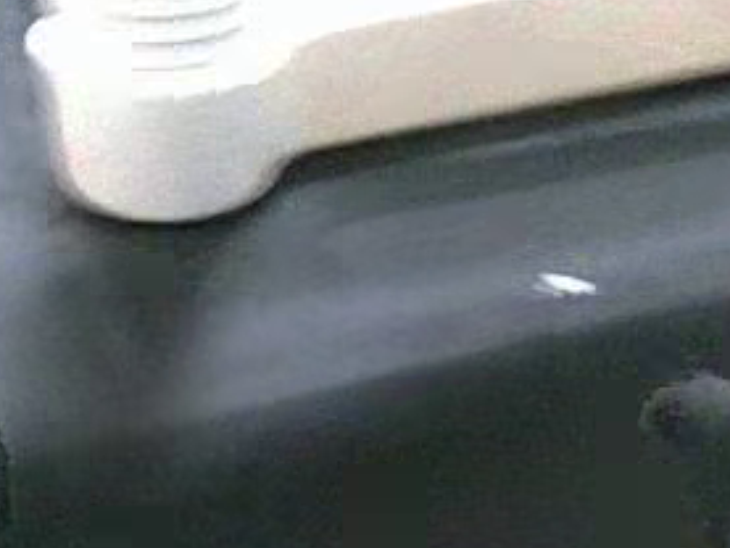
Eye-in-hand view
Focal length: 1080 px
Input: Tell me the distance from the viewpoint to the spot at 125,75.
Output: 9.4 inches
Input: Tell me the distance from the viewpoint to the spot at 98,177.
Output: 10.0 inches
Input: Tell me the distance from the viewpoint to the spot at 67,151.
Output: 10.1 inches
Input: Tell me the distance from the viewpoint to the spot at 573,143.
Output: 12.3 inches
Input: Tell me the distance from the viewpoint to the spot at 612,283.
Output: 10.6 inches
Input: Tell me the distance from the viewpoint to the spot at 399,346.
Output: 9.7 inches
